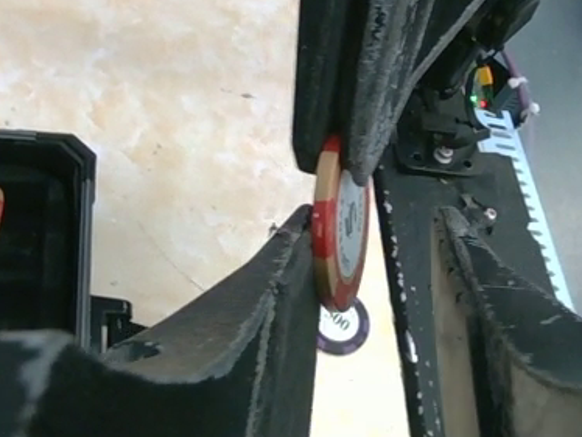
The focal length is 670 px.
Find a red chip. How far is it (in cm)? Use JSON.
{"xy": [340, 212], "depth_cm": 12.9}
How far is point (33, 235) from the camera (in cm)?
30.8
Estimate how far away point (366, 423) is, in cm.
35.0
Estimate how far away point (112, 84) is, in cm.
41.4
